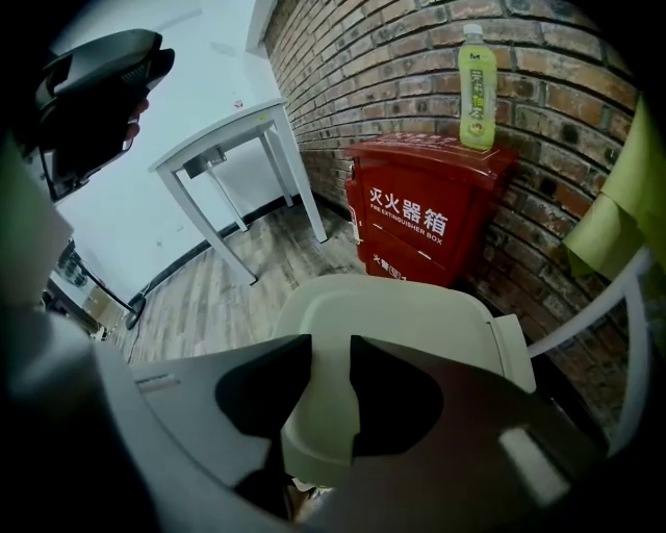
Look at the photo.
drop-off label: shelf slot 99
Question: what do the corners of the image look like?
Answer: dark, blacked out

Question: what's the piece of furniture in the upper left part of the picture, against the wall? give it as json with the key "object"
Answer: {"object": "table"}

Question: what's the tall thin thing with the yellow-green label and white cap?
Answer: a drink bottle

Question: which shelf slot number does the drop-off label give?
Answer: the label says shelf slot 99.

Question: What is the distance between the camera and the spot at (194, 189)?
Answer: 994 mm

